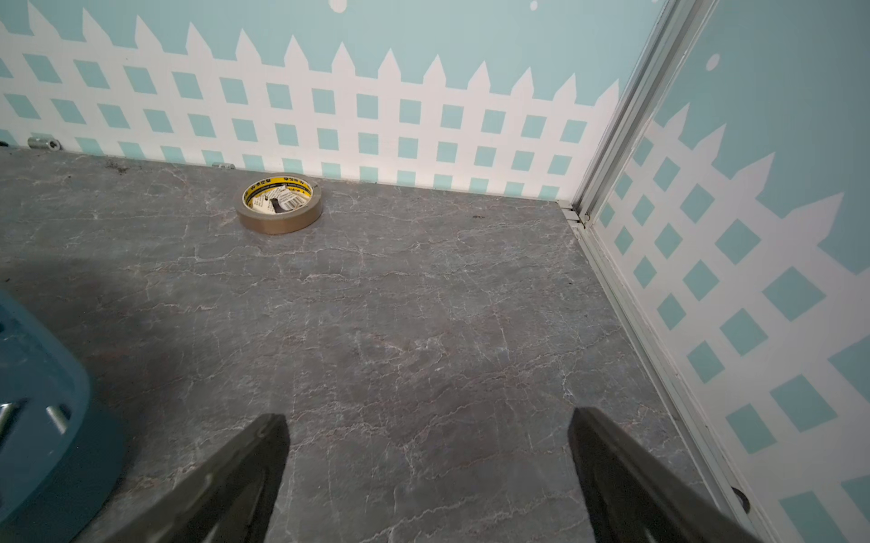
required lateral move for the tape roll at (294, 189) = left
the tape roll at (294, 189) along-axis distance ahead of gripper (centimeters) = 34.2
